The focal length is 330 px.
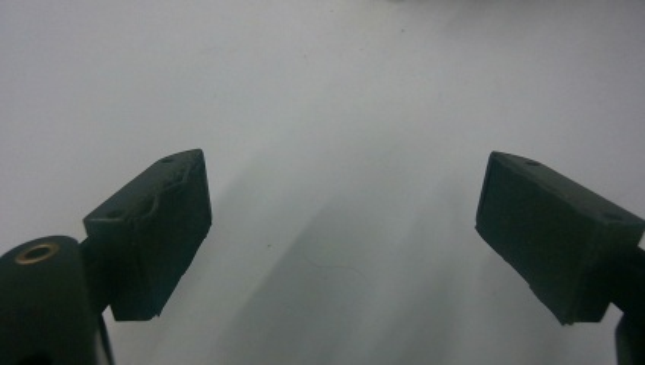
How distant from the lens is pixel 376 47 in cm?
17.0

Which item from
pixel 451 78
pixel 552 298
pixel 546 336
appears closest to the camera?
pixel 552 298

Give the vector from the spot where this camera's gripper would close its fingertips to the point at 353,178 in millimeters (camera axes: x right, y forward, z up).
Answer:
(8, 28, -3)

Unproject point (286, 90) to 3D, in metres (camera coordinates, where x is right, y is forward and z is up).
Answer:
(-0.018, 0.164, 0.046)

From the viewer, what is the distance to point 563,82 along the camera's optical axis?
0.145m

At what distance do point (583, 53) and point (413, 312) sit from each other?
0.143 metres

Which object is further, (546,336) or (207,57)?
(207,57)

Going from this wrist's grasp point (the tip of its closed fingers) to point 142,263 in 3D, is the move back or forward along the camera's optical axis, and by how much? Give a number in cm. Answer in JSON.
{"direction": "back", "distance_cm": 4.2}

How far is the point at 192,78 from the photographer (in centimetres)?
17.7

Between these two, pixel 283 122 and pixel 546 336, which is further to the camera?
pixel 283 122

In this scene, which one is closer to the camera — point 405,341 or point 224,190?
point 405,341

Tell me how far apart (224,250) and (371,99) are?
9.3 cm

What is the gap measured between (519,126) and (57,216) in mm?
204

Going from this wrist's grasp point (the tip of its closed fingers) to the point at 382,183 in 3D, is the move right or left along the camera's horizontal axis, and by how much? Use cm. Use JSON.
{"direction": "right", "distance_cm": 1.9}

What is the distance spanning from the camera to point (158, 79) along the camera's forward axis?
0.590 feet

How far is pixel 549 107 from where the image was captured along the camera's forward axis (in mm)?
140

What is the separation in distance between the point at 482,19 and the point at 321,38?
0.278 feet

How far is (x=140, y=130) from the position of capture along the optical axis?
0.537 ft

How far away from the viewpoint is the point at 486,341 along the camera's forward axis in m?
0.102

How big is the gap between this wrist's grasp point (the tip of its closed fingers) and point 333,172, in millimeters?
31

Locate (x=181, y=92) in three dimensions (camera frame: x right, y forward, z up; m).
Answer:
(-0.074, 0.173, 0.048)

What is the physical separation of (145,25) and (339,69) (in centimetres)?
13.3

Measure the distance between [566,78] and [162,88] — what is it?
19.7 centimetres

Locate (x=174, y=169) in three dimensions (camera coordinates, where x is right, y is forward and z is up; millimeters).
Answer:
(-37, 83, 3)

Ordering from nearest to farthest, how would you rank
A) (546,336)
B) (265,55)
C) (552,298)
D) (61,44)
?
(552,298) → (546,336) → (265,55) → (61,44)

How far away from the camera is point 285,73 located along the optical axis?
0.557ft

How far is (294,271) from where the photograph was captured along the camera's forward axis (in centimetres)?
12.1
